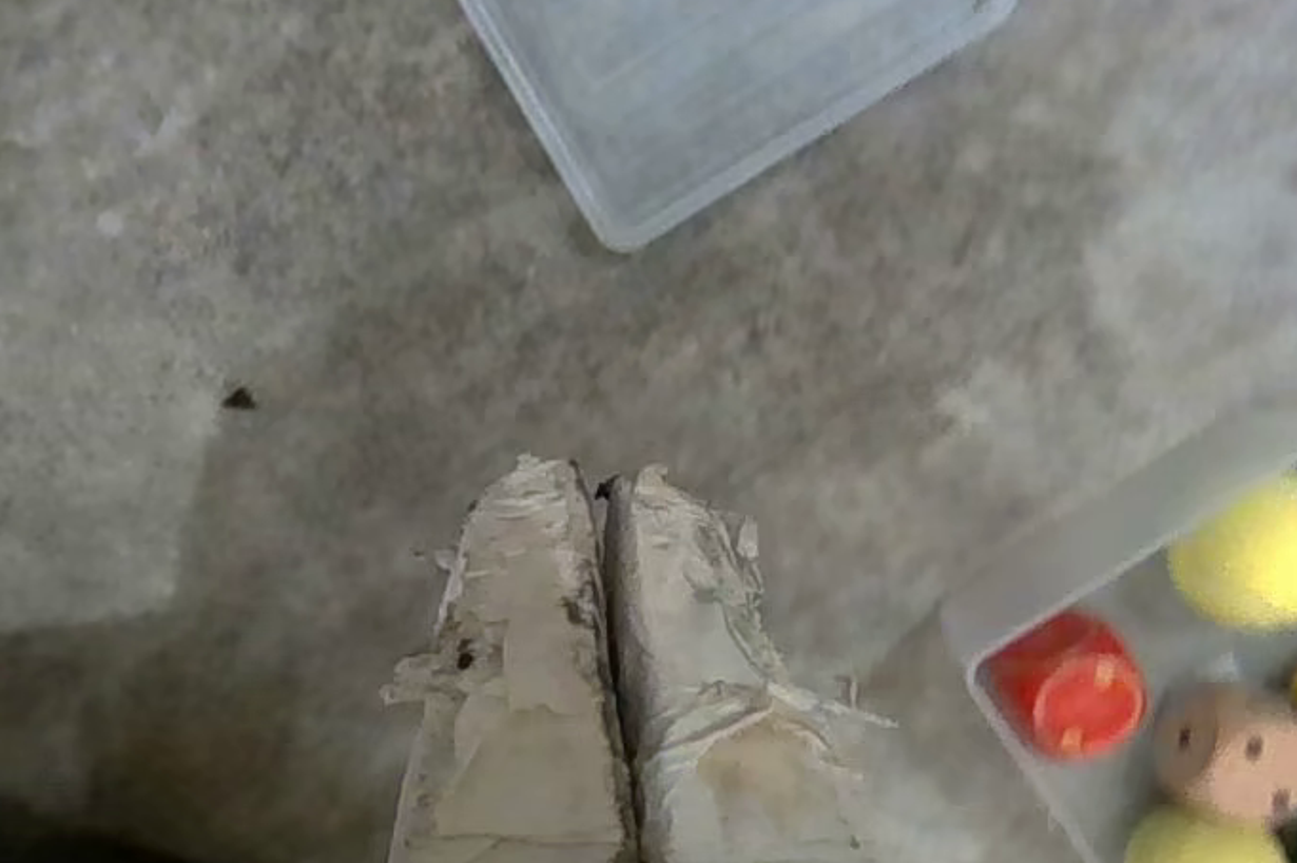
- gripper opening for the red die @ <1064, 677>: 5.3 cm.
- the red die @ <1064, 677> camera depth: 50.1 cm.
